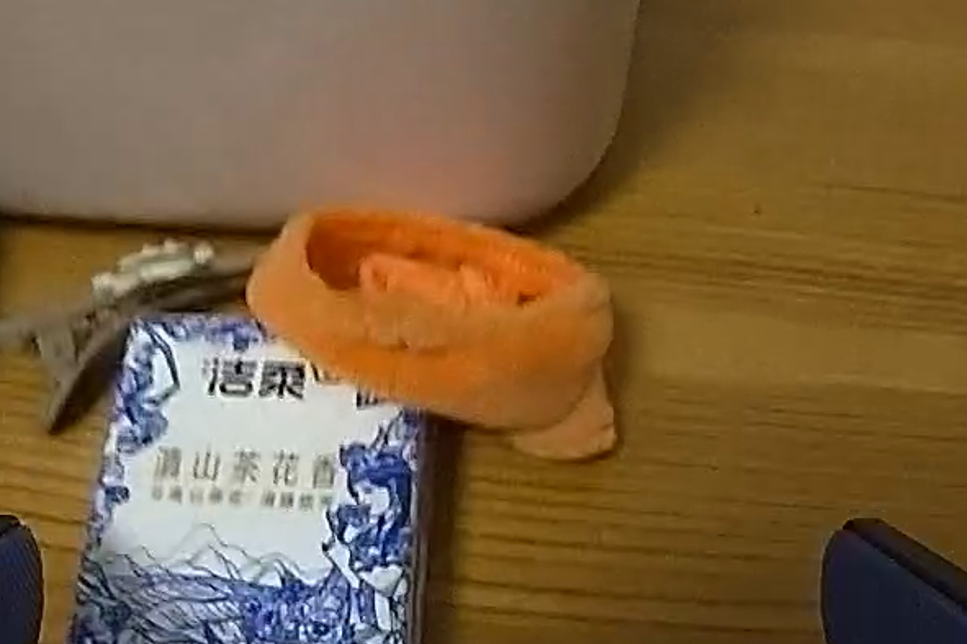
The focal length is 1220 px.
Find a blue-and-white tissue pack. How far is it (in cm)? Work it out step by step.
Location: (260, 497)
Edges: (93, 510), (422, 549)
Span in pixels = sqrt((422 - 93)^2 + (549 - 510)^2) = 331 px
Physical span ≈ 4.8 cm
Depth = focal length * physical span / span in pixels = 1220 * 4.8 / 331 = 17.7 cm
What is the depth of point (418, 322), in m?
0.175
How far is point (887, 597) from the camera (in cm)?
11.4
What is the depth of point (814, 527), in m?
0.189
